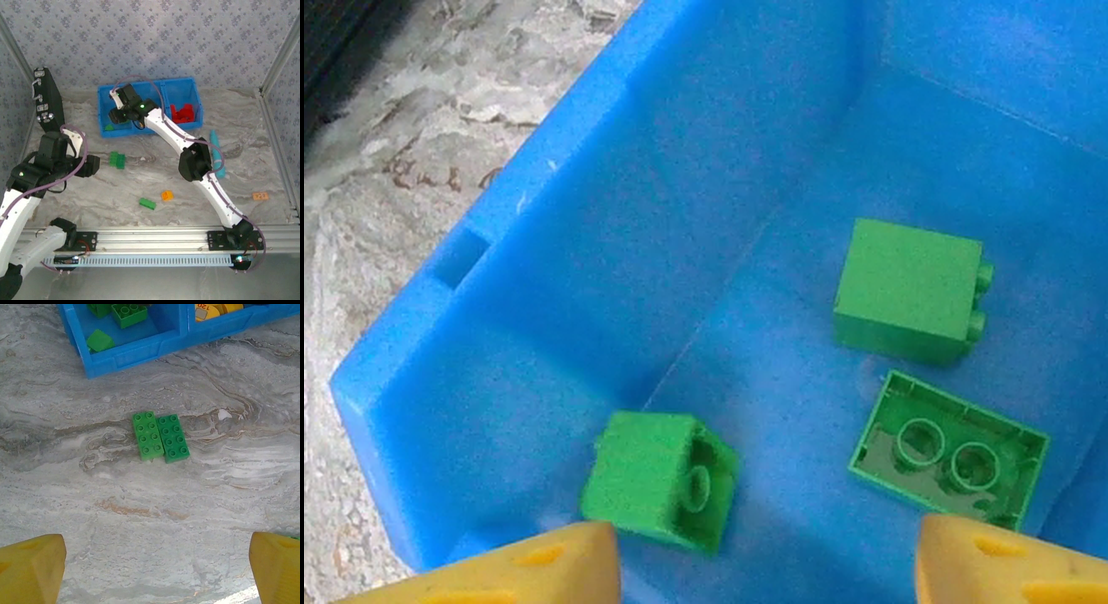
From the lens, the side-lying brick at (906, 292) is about 186 mm away.
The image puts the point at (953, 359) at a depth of 198 mm.
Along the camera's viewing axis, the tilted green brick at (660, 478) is 180 mm out.
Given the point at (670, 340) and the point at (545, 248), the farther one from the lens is the point at (670, 340).
